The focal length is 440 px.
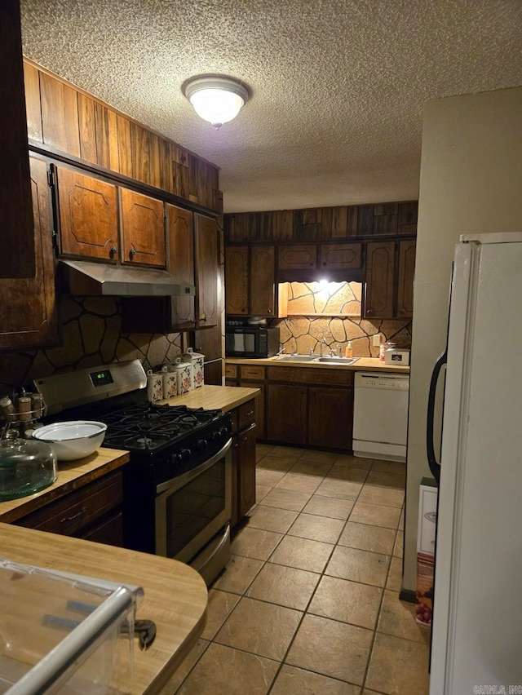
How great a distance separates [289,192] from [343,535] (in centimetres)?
292

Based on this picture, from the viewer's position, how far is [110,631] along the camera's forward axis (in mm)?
642

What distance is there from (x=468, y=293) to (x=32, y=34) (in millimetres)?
1816

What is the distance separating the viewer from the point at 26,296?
6.00 ft

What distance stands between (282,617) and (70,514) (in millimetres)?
1226

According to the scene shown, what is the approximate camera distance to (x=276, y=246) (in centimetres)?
481

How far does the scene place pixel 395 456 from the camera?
13.9 ft

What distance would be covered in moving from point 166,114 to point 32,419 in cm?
171

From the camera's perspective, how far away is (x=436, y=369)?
1.71 m

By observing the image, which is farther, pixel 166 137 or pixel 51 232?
pixel 166 137

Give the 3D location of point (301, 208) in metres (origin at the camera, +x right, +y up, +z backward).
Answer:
(0.43, 1.49, -4.70)

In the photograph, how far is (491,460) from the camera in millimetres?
1327

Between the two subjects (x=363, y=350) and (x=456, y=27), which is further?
(x=363, y=350)

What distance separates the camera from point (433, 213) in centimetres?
213

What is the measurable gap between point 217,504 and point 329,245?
3049 mm

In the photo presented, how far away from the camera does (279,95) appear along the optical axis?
212 cm

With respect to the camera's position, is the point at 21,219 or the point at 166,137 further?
the point at 166,137

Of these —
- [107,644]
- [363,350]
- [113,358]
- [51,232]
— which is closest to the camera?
[107,644]

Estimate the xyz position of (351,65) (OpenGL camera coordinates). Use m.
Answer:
(0.38, 1.19, -1.85)

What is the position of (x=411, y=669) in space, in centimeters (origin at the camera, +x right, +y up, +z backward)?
(64, -138, -188)

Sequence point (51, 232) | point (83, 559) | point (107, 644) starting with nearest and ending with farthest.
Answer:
point (107, 644) < point (83, 559) < point (51, 232)

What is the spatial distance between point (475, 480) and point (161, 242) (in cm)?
212

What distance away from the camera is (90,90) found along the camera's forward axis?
83.1 inches
